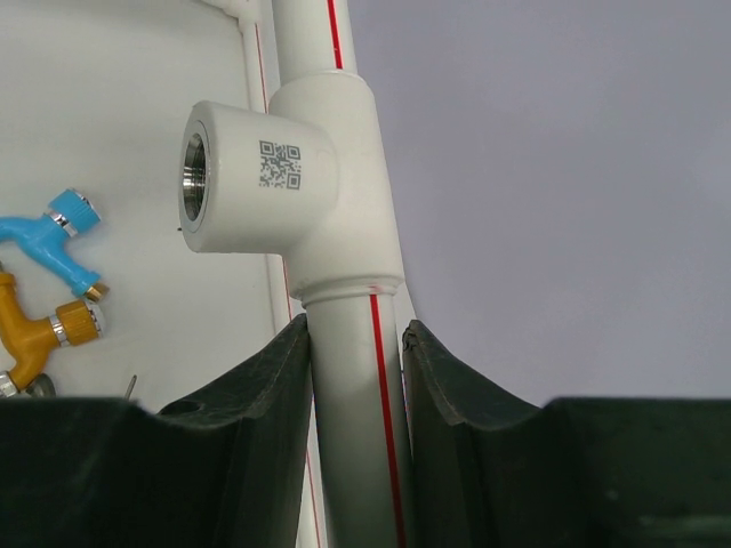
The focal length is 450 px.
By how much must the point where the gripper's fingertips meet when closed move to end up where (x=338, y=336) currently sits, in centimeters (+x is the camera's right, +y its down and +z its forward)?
(-0.5, -0.1, -2.9)

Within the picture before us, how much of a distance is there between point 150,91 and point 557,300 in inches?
20.85

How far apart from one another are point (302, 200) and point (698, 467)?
0.094 meters

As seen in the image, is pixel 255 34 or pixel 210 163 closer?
pixel 210 163

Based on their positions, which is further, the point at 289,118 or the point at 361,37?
the point at 361,37

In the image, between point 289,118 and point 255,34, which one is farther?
point 255,34

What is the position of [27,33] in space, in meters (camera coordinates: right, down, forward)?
(-0.335, -0.237, 0.438)

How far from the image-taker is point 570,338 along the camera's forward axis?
523 mm

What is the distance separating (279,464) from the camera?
0.301 feet

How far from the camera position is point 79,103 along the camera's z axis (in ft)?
1.488

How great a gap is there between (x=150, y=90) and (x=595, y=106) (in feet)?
1.592

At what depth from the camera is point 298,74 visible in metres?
0.129

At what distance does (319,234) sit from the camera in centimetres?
11.6

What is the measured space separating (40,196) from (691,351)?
2.100 feet

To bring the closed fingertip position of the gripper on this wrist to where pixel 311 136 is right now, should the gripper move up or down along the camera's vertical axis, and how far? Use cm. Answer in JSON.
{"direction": "up", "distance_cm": 5.3}

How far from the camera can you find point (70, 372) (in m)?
0.396

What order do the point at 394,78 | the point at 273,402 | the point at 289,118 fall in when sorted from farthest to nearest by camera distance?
the point at 394,78 > the point at 289,118 > the point at 273,402

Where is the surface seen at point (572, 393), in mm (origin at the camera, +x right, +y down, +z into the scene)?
(247, 144, 534)

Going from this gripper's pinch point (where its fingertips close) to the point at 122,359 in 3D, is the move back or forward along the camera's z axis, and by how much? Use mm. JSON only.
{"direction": "forward", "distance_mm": 276}

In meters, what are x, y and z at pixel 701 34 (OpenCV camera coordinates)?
(0.289, -0.206, 0.383)

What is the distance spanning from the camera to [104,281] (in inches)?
16.97

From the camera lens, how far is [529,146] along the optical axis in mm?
516

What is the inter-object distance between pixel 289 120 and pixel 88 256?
15.71 inches

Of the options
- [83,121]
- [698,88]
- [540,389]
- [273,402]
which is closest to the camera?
[273,402]

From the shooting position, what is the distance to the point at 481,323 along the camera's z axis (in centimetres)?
61.5

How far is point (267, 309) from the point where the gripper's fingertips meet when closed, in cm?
40.4

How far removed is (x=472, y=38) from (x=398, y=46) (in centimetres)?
12.7
